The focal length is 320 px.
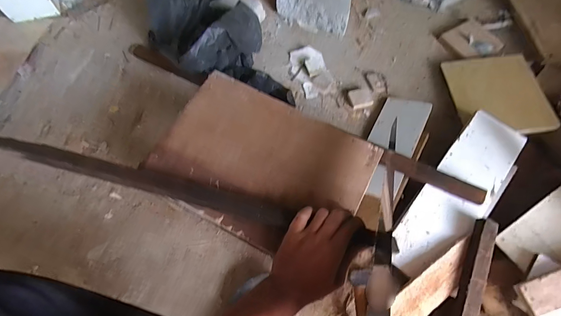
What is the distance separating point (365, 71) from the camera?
82.8 centimetres

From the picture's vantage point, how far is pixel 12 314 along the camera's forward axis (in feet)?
0.84

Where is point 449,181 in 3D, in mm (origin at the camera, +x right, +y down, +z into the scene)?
(339, 47, 642)

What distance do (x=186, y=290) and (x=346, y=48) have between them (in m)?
0.70

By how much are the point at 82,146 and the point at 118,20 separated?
394 millimetres

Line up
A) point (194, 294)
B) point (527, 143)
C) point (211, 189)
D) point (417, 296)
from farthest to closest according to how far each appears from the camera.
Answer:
1. point (527, 143)
2. point (194, 294)
3. point (417, 296)
4. point (211, 189)

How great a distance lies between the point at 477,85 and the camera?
0.79 m

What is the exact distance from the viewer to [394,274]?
0.59 m

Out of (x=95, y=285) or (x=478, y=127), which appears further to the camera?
(x=478, y=127)

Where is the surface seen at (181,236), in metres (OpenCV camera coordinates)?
(-0.202, 0.160, 0.650)

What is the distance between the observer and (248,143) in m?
0.51

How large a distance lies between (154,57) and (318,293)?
71.9 centimetres

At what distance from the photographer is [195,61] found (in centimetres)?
67.7

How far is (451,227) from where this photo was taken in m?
0.61

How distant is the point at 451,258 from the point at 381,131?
29.9 centimetres

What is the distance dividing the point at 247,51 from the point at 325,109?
0.781 feet

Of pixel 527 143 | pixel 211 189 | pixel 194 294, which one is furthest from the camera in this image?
pixel 527 143

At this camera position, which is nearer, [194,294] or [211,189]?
[211,189]

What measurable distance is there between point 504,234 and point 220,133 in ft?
1.87

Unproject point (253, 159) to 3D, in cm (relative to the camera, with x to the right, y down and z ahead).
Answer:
(-4.2, 0.2, 49.7)

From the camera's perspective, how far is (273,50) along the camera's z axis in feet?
2.79

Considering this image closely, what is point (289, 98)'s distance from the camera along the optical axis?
2.450ft

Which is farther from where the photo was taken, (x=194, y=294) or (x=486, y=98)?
(x=486, y=98)
